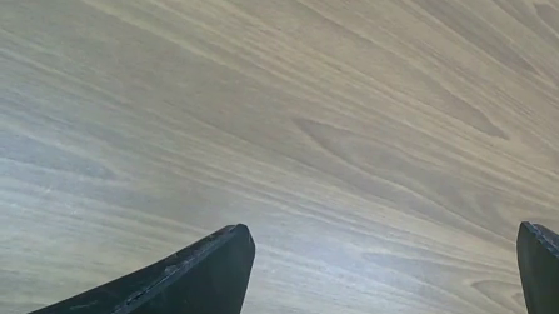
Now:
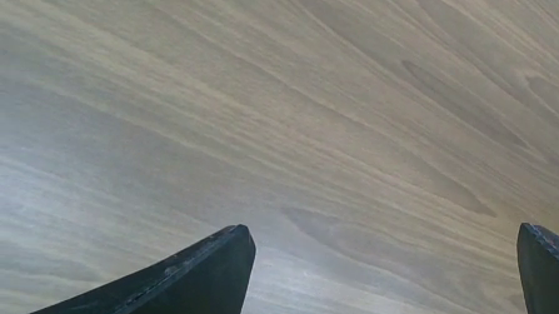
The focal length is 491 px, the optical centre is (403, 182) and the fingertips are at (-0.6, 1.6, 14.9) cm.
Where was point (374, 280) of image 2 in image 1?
[389, 194]
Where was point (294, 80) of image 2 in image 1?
out of view
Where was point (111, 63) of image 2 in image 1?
out of view
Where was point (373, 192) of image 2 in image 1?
[384, 107]
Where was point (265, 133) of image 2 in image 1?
[273, 44]
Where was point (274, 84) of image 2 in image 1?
out of view
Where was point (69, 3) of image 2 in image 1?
out of view
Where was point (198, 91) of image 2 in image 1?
[204, 0]
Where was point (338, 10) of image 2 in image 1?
out of view
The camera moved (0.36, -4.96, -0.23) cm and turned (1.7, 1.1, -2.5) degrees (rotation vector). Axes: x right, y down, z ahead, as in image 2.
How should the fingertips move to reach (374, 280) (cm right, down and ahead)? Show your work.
Same point in image 1: (389, 194)
Lens distortion: small
With the camera's turn undone = (389, 194) rotated by (-1.7, -1.1, 2.5) degrees = (379, 208)
Disparity in y = 208 − 280 = -72 px
Pixels from centre = 208 − 182 = 26 px
Depth = (focal length × move down − pixels from centre × move ahead) / disparity = (491 × (-4.96) − 26 × (-0.23)) / (-72) = (-2435.36 − (-5.98)) / (-72) = -2429.38 / (-72) = 33.7 cm
Right of the camera = (x − centre x) × depth / focal length = (374 − 403) × 33.7 / 491 = -2.0 cm
Down from the camera = (y − centre y) × depth / focal length = (280 − 182) × 33.7 / 491 = 6.7 cm
From the fingertips = (right, down, depth) − fingertips = (-2.0, 6.7, 33.7) − (-0.6, 1.6, 14.9) = (-1.4, 5.1, 18.8) cm
Would closing now pinch that exact spot? no
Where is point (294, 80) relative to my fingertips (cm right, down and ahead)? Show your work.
Same point in image 1: out of view, so can't triangulate
Depth ≈ 32.6 cm
Right of the camera = (x − centre x) × depth / focal length = (294 − 403) × 32.6 / 491 = -7.2 cm
Down from the camera = (y − centre y) × depth / focal length = (80 − 182) × 32.6 / 491 = -6.8 cm
From the fingertips = (right, down, depth) − fingertips = (-7.2, -6.8, 32.6) − (-0.6, 1.6, 14.9) = (-6.6, -8.4, 17.7) cm
Would closing now pinch that exact spot? no
